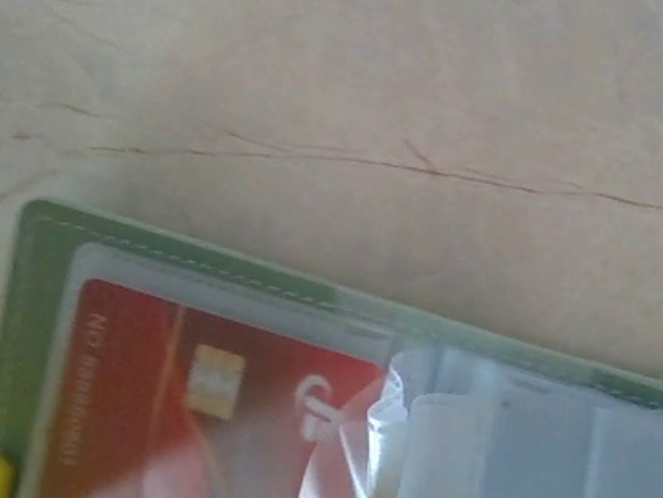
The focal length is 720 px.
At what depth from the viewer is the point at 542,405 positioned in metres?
0.121

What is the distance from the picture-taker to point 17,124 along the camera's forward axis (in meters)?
0.138

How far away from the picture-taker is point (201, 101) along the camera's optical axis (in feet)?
0.437

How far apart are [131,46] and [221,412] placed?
0.068 m

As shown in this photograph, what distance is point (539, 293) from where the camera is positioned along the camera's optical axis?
0.409 feet

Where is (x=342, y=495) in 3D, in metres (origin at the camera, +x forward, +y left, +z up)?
(0.122, -0.002, -0.042)

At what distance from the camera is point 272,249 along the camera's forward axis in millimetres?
131

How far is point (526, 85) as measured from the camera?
0.410 feet

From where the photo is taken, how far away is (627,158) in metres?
0.123

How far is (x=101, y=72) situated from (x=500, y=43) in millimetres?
72

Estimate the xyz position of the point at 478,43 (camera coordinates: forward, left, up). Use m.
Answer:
(0.126, -0.026, 0.036)

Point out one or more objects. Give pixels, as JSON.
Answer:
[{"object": "crumpled clear pocket leaf", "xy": [406, 416]}]

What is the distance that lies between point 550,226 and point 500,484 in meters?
0.045

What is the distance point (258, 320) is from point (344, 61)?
48 millimetres

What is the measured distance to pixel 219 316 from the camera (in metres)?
0.126
